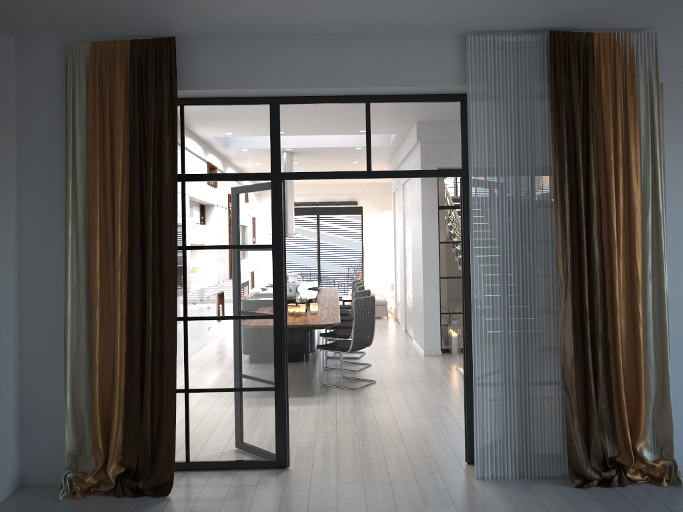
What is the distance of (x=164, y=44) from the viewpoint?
13.1 feet

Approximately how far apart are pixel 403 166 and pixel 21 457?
334 cm

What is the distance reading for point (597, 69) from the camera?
4067 mm

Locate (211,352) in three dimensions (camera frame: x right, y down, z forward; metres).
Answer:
(-0.95, 0.81, 4.29)

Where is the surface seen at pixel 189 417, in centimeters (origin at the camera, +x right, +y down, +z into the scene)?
(-111, 128, 429)

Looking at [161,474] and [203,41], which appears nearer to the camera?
[161,474]

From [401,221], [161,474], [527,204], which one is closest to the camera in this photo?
[161,474]

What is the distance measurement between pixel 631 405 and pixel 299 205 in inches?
527

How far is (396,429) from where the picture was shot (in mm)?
5153

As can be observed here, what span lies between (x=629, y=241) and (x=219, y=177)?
289 cm

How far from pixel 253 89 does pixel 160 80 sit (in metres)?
0.62

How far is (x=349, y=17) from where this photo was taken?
12.5 feet

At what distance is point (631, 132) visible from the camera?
403 centimetres

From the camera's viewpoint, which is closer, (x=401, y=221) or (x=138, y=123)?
(x=138, y=123)

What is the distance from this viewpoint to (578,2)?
362cm

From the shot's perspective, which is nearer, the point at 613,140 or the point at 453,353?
the point at 613,140

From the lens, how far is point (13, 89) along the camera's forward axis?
404 cm

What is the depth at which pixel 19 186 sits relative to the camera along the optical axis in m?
4.07

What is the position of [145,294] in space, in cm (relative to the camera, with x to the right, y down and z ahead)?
(-133, 36, 399)

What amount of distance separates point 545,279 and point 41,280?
11.4 feet

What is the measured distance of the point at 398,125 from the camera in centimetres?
432

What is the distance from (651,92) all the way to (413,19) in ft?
5.68

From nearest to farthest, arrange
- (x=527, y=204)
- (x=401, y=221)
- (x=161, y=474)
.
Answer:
(x=161, y=474)
(x=527, y=204)
(x=401, y=221)
